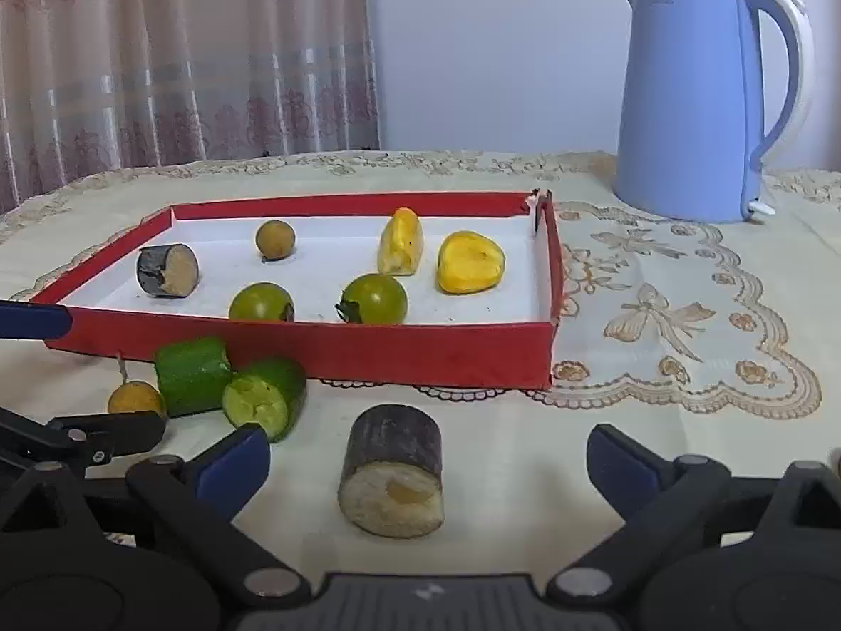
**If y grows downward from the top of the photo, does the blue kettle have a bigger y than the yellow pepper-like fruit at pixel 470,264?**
no

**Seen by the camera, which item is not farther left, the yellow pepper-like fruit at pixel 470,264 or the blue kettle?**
the blue kettle

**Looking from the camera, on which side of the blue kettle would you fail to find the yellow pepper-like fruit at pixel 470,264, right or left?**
right

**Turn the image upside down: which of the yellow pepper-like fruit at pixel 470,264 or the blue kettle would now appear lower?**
the blue kettle

